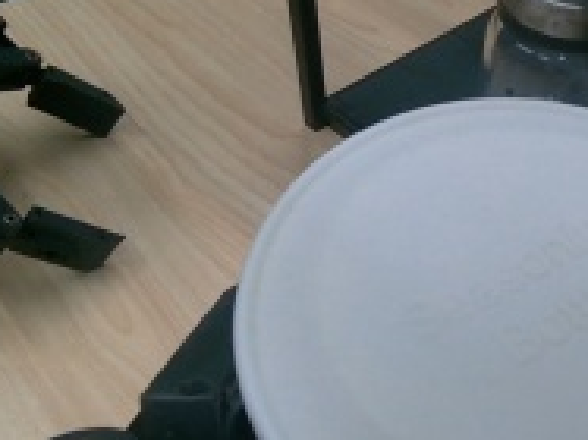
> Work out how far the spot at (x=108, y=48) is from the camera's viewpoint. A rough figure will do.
Looking through the camera, the spot at (x=108, y=48) is about 45 cm away.
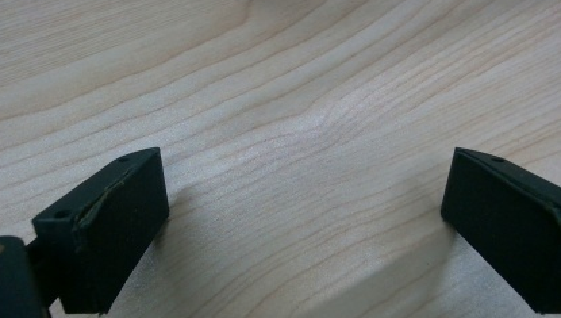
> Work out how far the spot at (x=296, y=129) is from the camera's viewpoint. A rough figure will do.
Looking through the camera, the spot at (x=296, y=129) is about 14 cm away.
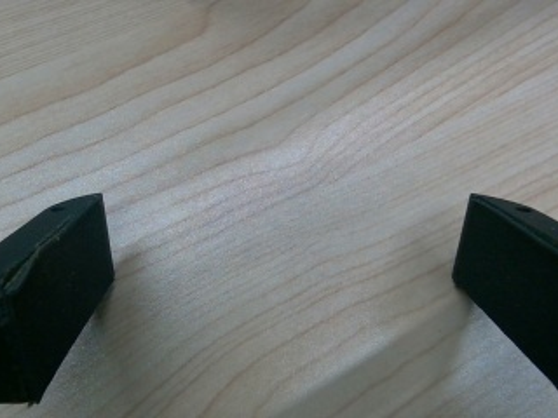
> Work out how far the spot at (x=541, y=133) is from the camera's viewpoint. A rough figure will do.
Looking through the camera, the spot at (x=541, y=133) is about 17 cm away.
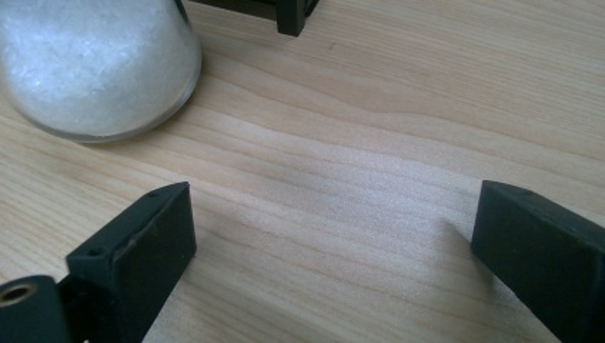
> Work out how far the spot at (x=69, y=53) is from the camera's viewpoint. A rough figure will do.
Looking through the camera, the spot at (x=69, y=53) is about 12 cm away.
